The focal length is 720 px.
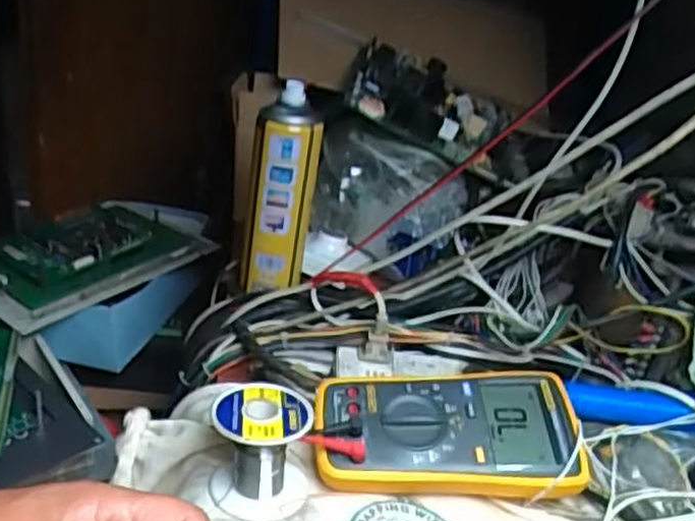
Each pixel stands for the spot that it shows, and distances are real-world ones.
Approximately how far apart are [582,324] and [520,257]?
98 mm

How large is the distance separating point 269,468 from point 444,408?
132 mm

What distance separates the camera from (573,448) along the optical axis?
0.50 metres

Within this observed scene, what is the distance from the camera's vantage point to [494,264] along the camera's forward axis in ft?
2.33

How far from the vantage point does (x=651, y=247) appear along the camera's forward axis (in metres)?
0.67

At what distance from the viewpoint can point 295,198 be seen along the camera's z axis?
2.285 feet

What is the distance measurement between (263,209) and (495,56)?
1.624 ft

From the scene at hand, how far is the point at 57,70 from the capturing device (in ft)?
3.72

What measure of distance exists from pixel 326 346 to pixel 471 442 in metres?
0.19

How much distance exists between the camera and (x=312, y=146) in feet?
2.27

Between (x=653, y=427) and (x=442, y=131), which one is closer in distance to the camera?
(x=653, y=427)

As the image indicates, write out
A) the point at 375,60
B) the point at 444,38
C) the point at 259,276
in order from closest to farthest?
the point at 259,276 < the point at 375,60 < the point at 444,38

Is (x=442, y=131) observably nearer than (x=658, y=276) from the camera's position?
No

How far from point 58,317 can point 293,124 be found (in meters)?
0.37

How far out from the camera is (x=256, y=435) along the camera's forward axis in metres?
0.44

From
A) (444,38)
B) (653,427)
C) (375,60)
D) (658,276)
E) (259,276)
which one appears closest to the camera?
(653,427)

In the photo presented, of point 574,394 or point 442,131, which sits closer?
point 574,394

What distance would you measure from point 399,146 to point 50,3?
653 mm

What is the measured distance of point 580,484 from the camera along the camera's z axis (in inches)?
19.28

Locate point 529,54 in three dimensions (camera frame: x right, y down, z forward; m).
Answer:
(0.246, -0.282, 1.043)

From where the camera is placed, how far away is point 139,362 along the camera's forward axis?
0.90m

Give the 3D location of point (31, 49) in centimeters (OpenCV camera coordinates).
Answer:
(-51.7, -34.6, 114.1)

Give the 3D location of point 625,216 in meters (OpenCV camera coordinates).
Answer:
(0.242, -0.038, 0.673)
